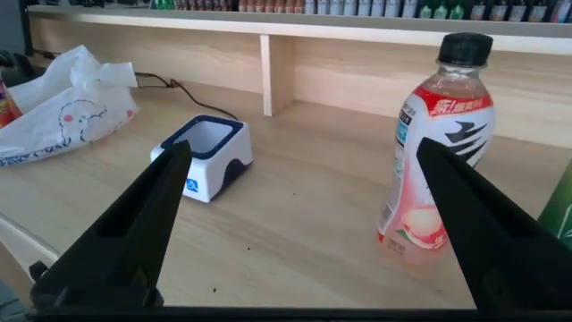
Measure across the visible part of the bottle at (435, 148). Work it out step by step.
True size ~ 19.4 cm
Opposite edges: (396, 255), (479, 34)
Size in the image = sqrt((479 - 396)**2 + (255 - 34)**2) = 236 px
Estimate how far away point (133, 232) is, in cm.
7.6
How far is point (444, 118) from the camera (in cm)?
18.6
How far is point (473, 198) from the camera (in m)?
0.09
